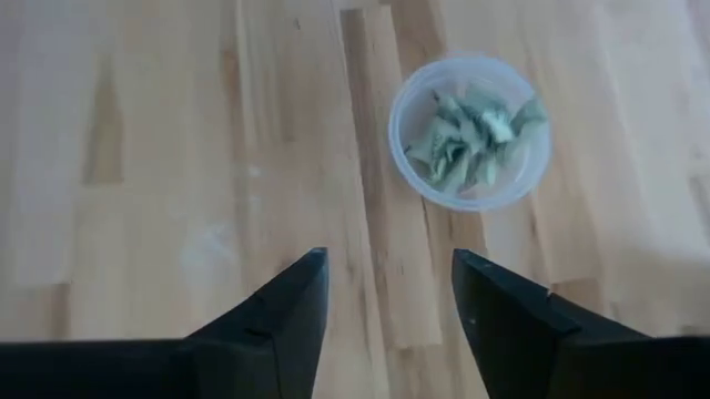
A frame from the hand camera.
[request] Which side of the fingers is the green packet at (477, 136) on, and how far over? Reply in plain English.
[reply] Centering the tool tip on the green packet at (477, 136) calls for a sideways translation of 0.073 m to the right.
[request] How far past the fingertips, in the pointing direction, is the green packet at (477, 136)? Reply in plain English.
[reply] Measured along the approach axis, the fingertips are short of the green packet at (477, 136) by 0.159 m.
[request] What's the tool-frame vertical offset between the gripper's line and the green packet at (477, 136)? Reply in plain English.
[reply] To line the gripper up with the green packet at (477, 136) in its own frame, it must move 0.009 m up.
